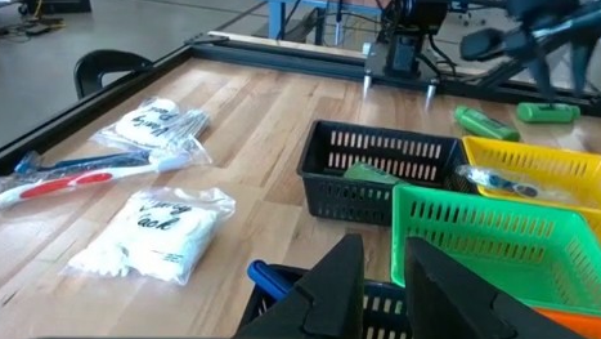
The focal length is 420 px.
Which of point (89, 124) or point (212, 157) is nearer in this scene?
point (212, 157)

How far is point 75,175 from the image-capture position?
1.321 feet

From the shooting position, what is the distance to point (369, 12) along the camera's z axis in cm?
152.3

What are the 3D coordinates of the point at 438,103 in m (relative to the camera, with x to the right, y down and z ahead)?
(0.218, -0.104, 0.646)

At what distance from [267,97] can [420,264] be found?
0.555 m

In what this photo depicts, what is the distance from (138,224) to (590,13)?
439 millimetres

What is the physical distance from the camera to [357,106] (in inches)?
24.17

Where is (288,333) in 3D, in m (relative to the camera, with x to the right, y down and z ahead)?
(-0.002, 0.024, 0.060)

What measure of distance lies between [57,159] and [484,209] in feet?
1.336

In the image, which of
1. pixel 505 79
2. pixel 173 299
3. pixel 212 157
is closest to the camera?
pixel 173 299

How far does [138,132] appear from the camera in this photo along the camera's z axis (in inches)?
18.62

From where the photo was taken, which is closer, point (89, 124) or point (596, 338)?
point (596, 338)

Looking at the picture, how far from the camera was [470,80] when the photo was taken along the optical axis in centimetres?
67.4

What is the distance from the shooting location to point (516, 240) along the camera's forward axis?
323mm

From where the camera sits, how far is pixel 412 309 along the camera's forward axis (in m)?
0.090

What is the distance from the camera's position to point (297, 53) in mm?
754

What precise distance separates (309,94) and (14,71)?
275.2cm

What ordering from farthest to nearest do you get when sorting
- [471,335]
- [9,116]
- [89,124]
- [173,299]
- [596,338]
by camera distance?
[9,116], [89,124], [173,299], [596,338], [471,335]

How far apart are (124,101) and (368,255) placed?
40.3 centimetres

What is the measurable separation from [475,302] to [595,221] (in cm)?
32.4

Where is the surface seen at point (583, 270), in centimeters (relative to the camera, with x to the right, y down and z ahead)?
(20.4, 7.2, 27.6)

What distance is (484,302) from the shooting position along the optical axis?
0.066m

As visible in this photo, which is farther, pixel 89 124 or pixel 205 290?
pixel 89 124
